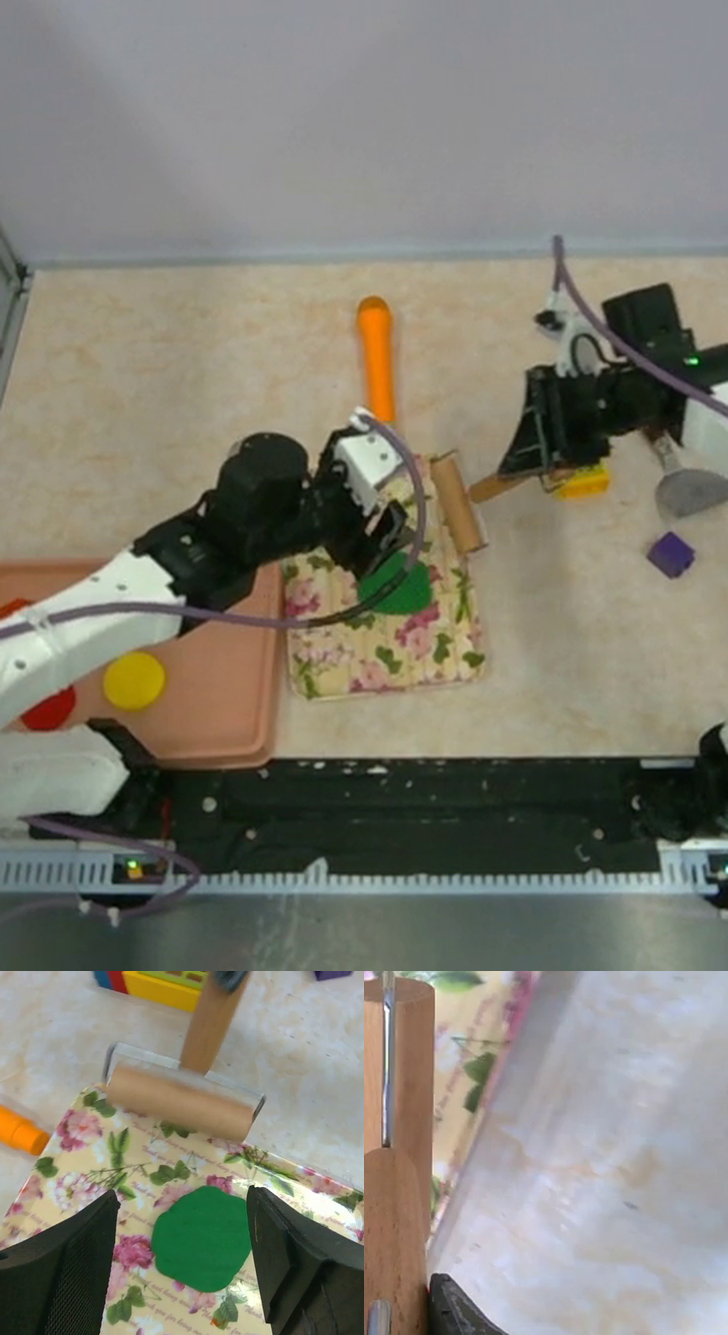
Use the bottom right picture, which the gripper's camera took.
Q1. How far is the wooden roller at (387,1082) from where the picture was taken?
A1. 188 mm

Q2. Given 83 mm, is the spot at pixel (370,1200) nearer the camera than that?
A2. no

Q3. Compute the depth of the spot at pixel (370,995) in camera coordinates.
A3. 183 mm

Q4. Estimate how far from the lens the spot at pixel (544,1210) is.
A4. 284 mm

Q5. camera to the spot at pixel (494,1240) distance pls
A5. 296 mm

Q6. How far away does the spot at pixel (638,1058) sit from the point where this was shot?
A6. 259 mm

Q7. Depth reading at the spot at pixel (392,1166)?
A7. 173 mm

